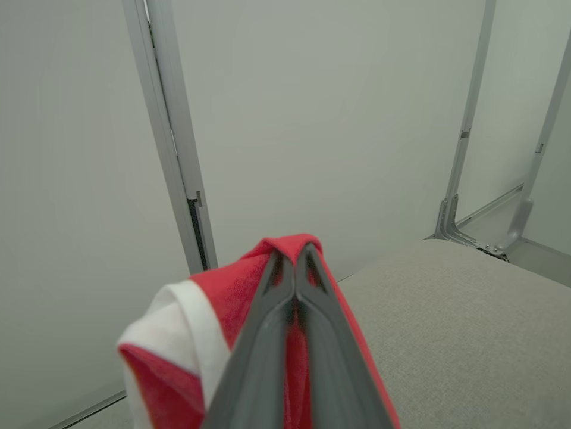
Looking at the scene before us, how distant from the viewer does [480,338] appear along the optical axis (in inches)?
15.61

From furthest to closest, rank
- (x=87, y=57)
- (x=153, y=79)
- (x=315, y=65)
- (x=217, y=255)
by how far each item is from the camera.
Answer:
(x=217, y=255) → (x=315, y=65) → (x=153, y=79) → (x=87, y=57)

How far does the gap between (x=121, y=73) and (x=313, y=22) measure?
1.174ft

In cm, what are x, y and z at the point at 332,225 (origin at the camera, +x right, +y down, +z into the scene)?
(13.4, 3.3, 82.7)

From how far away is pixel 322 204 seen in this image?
0.77m

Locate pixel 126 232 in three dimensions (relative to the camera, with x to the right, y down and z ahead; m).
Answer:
(-0.295, 0.034, 0.555)

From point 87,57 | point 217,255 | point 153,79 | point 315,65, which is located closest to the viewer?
point 87,57

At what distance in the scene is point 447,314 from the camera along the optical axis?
446 millimetres

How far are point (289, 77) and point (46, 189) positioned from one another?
47.1 cm

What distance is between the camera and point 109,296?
1.857 feet

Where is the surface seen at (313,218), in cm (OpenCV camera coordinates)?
(8.0, 1.4, 81.5)

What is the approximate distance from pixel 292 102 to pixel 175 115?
23.9 centimetres

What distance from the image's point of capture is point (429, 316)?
1.448ft

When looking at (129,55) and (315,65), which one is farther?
(315,65)

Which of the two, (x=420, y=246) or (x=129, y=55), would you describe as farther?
(x=420, y=246)

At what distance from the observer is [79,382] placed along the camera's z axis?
575 mm

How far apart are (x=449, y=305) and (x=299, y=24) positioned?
0.57 metres

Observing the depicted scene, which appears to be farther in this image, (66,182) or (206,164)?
(206,164)

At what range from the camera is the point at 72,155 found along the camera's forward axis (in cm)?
47.3

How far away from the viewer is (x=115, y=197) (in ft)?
1.73

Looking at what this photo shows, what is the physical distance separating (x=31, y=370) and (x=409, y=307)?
2.228 feet

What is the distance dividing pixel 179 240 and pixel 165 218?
6.0 centimetres

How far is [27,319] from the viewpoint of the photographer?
0.49 meters
